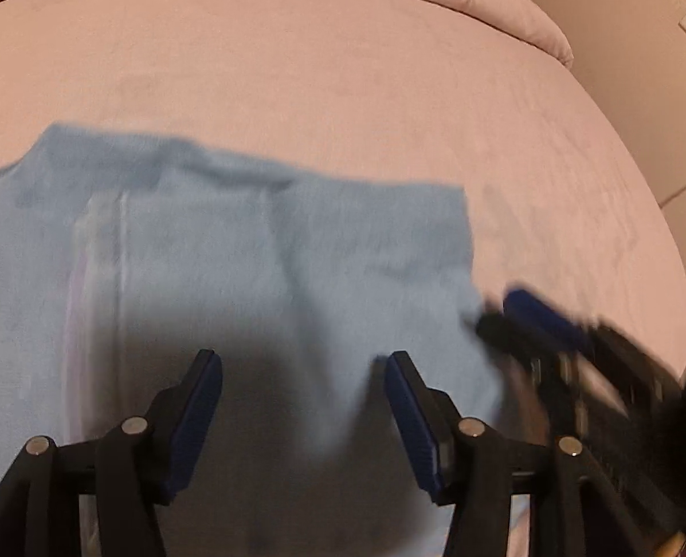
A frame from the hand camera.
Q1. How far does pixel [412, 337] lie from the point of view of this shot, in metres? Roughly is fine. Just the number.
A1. 0.16

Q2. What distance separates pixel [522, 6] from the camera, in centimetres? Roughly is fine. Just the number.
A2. 44

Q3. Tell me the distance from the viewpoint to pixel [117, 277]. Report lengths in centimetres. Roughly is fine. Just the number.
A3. 13

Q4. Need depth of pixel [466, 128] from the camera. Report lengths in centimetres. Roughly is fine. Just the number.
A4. 26

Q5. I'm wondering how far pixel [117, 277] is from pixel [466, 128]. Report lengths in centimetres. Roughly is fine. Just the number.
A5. 26

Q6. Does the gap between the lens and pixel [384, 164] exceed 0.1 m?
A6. yes

